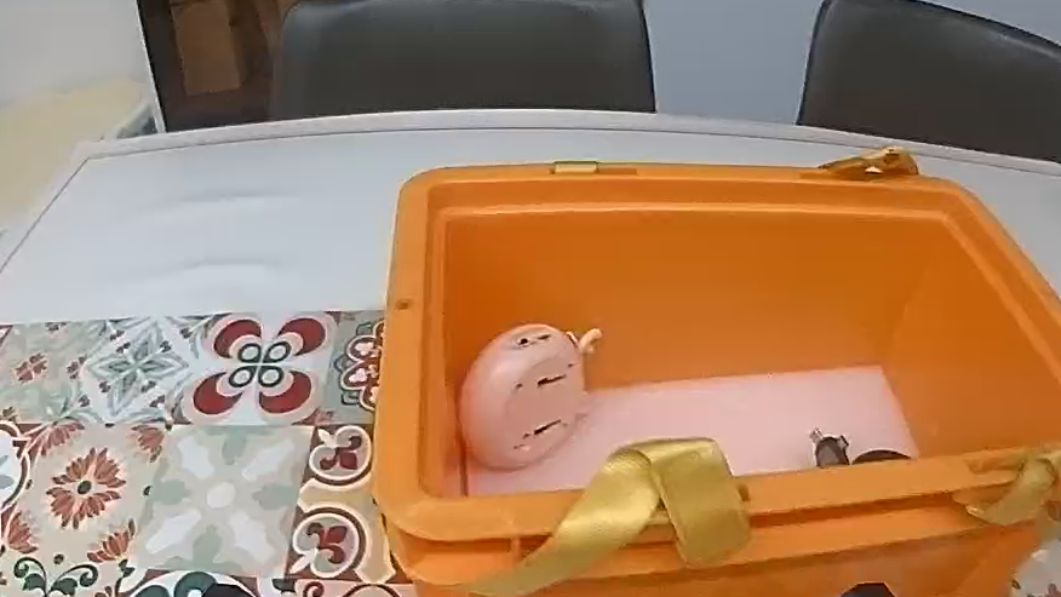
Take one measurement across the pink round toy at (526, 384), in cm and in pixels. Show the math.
True size ≈ 7.4 cm
Endpoints: (512, 474), (536, 323)
Apparent size = √((536 − 512)² + (474 − 323)²) = 153 px
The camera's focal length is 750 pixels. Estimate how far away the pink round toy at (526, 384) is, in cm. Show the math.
Distance = focal length × true size / apparent size = 750 × 7.4 / 153 = 36.3 cm
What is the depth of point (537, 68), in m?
0.678
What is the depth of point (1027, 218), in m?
0.612
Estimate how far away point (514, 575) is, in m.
0.207
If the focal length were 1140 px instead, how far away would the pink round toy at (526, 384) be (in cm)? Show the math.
Distance = focal length × true size / apparent size = 1140 × 7.4 / 153 = 55.1 cm
